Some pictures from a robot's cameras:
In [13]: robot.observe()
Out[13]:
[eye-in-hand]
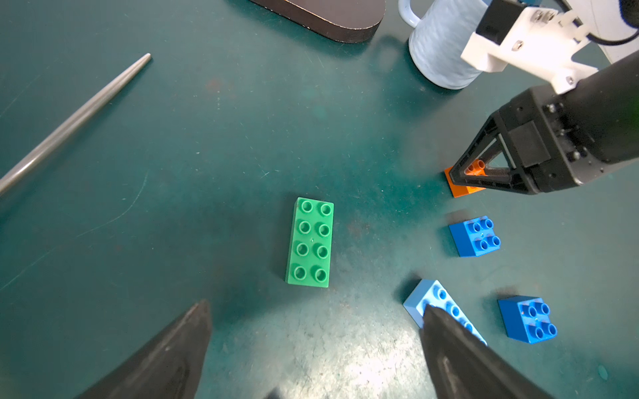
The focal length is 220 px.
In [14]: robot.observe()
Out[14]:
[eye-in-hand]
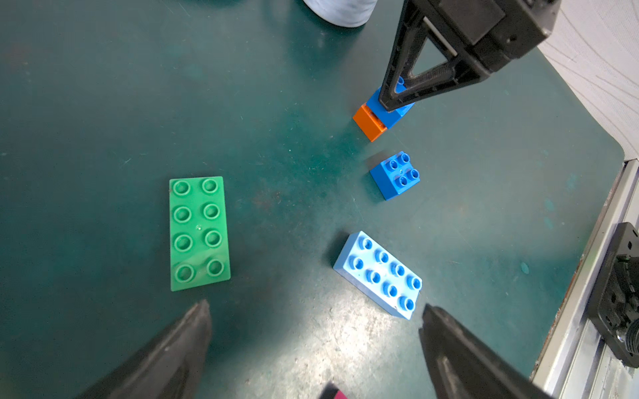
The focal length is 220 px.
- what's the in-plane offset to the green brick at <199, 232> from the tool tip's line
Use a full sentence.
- To point right at the green brick at <199, 232>, I need to shift 7.3 cm left and 0.5 cm up.
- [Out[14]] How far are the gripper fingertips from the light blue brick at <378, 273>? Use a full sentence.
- The straight-line distance between the gripper tips and the light blue brick at <378, 273> is 8.1 cm.
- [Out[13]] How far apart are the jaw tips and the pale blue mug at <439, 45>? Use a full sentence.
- The straight-line distance between the gripper tips and the pale blue mug at <439, 45> is 29.9 cm.
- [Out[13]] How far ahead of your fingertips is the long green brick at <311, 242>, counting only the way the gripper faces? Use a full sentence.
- Looking down the gripper's axis, the fingertips are behind the long green brick at <311, 242> by 8.0 cm.
